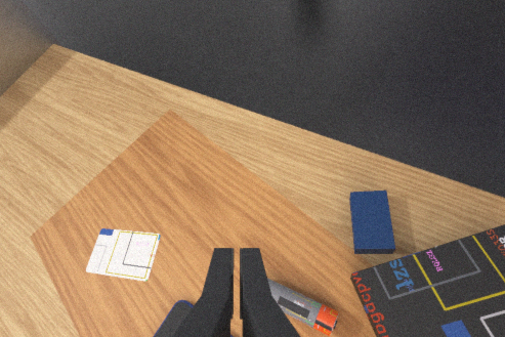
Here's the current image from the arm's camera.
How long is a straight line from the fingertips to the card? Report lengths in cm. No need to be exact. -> About 26 cm.
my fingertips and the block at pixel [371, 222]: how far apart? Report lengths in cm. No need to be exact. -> The gap is 19 cm.
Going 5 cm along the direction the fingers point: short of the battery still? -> yes
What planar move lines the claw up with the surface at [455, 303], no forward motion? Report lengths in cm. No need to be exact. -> Roughly 16 cm right and 8 cm down.
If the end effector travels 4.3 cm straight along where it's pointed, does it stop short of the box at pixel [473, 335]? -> yes
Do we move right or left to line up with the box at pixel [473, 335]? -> From what I can see, right.
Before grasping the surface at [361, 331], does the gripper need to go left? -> no
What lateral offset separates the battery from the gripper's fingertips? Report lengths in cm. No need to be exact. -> Estimate: 6 cm right.
